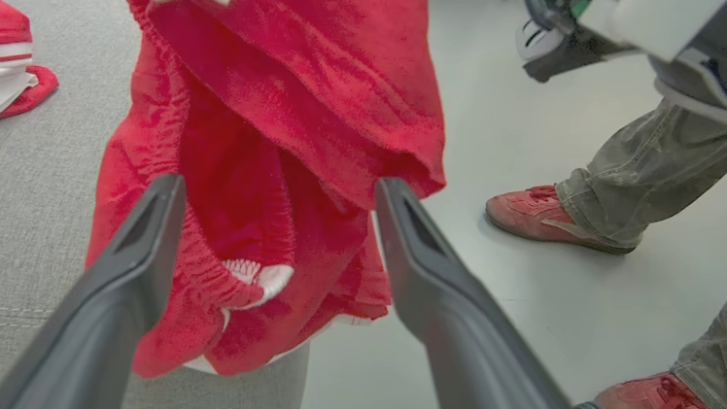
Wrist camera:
Which is nearer to the camera, would you say: pixel (369, 136) or pixel (17, 233)?
pixel (369, 136)
Locate the hanging garment with one point. Answer NOT_FOUND if you can't see it.
(277, 75)
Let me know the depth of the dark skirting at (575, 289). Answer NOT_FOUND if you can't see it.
NOT_FOUND
Quick one: depth of pixel (459, 203)?
98.7 centimeters
